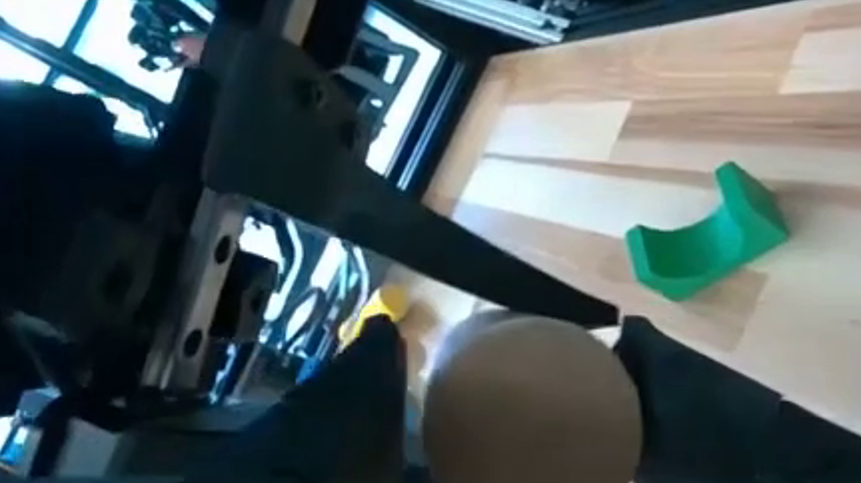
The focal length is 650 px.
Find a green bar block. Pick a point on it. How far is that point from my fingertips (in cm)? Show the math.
Where the fingertips would meet: at (505, 353), depth ≈ 11.0 cm
Green bar block: at (686, 260), depth ≈ 29.7 cm
Ahead = object depth − fingertip depth = 29.7 − 11.0 = 18.7 cm
Right of the fingertips ≈ 10.0 cm
Down from the fingertips ≈ -1.0 cm
Total distance = √(ahead² + right² + down²) = √(18.7² + 10.0² + (-1.0)²) = 21.2 cm
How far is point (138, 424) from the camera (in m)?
0.119
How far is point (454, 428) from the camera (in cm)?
8.8
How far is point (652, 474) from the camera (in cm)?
8.9
